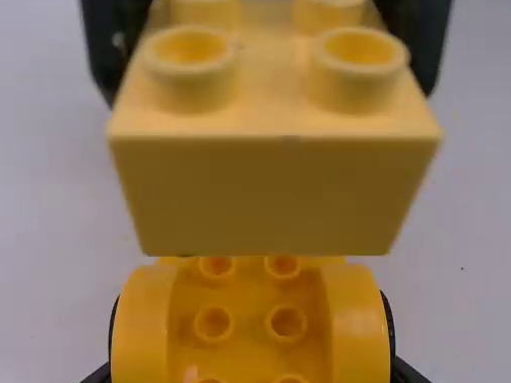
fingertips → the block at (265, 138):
0.07 m
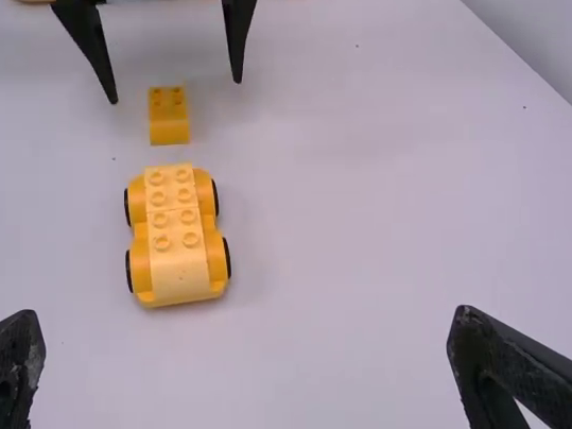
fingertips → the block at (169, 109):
0.26 m
